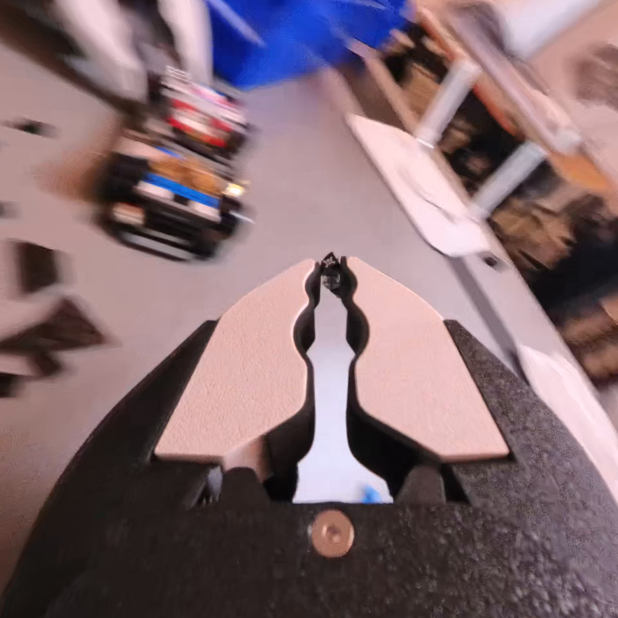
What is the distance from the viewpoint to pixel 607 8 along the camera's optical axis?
0.904 ft

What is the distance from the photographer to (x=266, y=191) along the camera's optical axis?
0.914 ft

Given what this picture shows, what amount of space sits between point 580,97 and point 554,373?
27.8 centimetres

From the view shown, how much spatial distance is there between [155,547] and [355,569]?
0.089 ft

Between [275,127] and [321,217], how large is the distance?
0.358ft

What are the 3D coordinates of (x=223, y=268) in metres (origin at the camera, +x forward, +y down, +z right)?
(0.220, -0.026, -0.052)

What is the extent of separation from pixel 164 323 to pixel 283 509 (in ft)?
0.484

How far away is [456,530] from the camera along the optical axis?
0.167 ft

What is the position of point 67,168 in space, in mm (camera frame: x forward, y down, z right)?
(195, -77, -130)

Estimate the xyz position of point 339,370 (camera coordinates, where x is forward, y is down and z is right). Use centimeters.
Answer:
(23.2, 3.8, 2.1)

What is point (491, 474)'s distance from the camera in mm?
61

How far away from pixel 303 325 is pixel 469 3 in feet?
1.420

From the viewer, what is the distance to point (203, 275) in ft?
0.687

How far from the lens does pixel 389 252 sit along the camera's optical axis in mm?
338

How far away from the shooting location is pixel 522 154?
357 millimetres

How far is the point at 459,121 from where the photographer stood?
89.65 inches

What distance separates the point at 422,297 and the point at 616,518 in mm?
288

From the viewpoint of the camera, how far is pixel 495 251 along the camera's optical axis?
508mm
